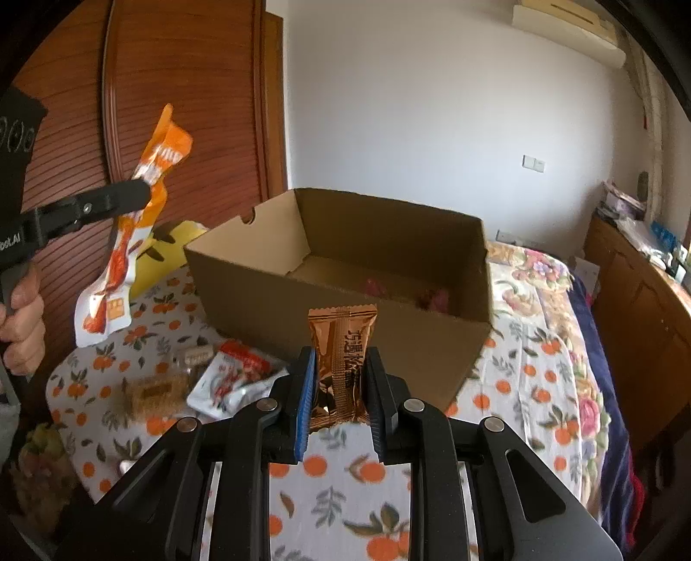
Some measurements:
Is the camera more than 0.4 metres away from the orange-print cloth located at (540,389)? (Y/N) N
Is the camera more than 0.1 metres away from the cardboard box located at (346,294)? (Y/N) Y
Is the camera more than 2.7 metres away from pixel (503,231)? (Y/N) N
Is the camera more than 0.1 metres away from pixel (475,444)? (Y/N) N
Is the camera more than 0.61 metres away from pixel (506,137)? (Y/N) Y
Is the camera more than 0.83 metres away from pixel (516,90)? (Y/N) Y
